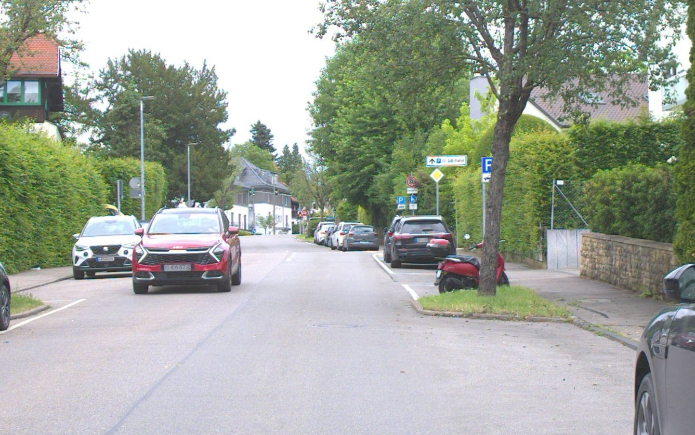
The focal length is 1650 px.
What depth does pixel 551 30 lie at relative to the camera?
1107 inches

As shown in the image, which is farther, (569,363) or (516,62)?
(516,62)

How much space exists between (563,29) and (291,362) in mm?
11256

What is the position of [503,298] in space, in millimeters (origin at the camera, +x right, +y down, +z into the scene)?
(2582, 1331, 27311)

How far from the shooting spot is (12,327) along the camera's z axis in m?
23.1

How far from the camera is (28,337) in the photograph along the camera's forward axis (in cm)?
2199

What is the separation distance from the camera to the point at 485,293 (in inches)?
1156

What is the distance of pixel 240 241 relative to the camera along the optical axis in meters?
32.4

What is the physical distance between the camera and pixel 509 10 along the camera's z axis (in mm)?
30569

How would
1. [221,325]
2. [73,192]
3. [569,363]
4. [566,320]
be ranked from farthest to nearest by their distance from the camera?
[73,192]
[566,320]
[221,325]
[569,363]

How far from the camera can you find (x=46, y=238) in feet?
149

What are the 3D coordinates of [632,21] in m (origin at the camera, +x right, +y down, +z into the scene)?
(4.36, -2.97, 25.36)

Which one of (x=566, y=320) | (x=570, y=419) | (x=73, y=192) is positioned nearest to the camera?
(x=570, y=419)

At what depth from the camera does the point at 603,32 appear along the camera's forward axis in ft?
81.1

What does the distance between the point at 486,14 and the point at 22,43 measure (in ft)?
26.2

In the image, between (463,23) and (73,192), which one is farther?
(73,192)

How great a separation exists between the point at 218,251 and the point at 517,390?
17.4 metres

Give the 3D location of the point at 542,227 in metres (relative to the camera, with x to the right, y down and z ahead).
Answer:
(5.17, 0.27, 43.79)

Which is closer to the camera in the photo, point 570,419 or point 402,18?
point 570,419

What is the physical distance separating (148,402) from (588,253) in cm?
2922

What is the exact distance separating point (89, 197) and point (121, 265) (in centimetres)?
1247

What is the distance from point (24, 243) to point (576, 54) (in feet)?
69.7

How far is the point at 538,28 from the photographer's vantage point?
26.3m
